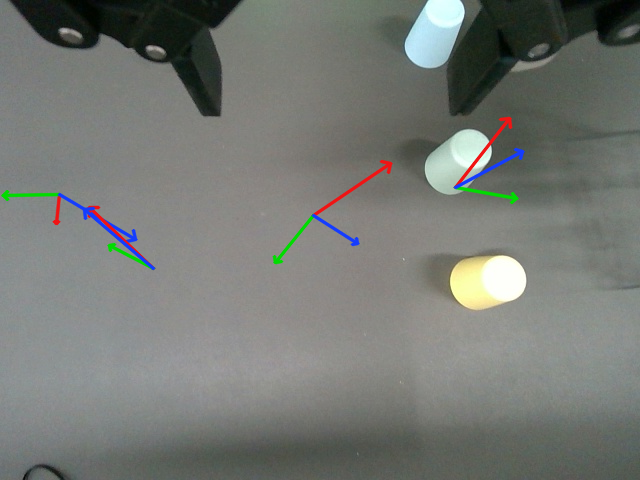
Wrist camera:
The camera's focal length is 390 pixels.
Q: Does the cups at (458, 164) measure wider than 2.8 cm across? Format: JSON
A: {"estimate": true}
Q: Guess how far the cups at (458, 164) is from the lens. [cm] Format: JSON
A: {"estimate_cm": 50.7}
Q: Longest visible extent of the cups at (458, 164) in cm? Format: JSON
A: {"estimate_cm": 10.5}
